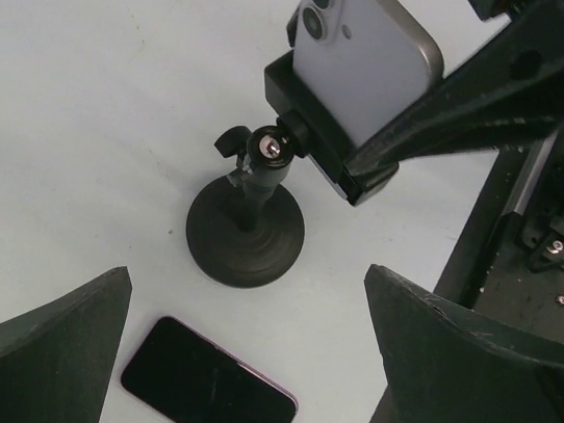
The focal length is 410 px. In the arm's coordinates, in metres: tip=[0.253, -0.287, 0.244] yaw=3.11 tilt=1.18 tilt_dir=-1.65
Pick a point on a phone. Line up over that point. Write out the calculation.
Phone: pixel (209, 392)
Where the gripper would land: (223, 316)
Error right in the picture ~ -0.011 m
Error up in the picture ~ -0.064 m
Picture right, in the arm's axes = (cos(yaw), sin(yaw)) = (cos(3.11), sin(3.11)) = (-1.000, 0.032)
Picture up, in the arm's axes = (-sin(yaw), cos(yaw)) = (-0.032, -1.000)
Move = error right * picture right + error up * picture up = -0.011 * (-1.000, 0.032) + (-0.064) * (-0.032, -1.000) = (0.013, 0.064) m
Target = tip + move = (0.253, -0.287) + (0.013, 0.064) = (0.266, -0.223) m
Length of the move = sqrt(0.013**2 + 0.064**2) = 0.065 m
Lined up to begin with (within 0.02 m)? 0.065 >= 0.02, so no
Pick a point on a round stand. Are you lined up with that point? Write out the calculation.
Round stand: pixel (241, 259)
Where the gripper would land: (223, 316)
Error right in the picture ~ 0.015 m
Error up in the picture ~ 0.052 m
Picture right, in the arm's axes = (cos(yaw), sin(yaw)) = (cos(3.11), sin(3.11)) = (-1.000, 0.032)
Picture up, in the arm's axes = (-sin(yaw), cos(yaw)) = (-0.032, -1.000)
Move = error right * picture right + error up * picture up = 0.015 * (-1.000, 0.032) + 0.052 * (-0.032, -1.000) = (-0.017, -0.052) m
Target = tip + move = (0.253, -0.287) + (-0.017, -0.052) = (0.236, -0.339) m
Length of the move = sqrt((-0.017)**2 + (-0.052)**2) = 0.055 m
Lined up (within 0.02 m)? 0.055 >= 0.02, so no
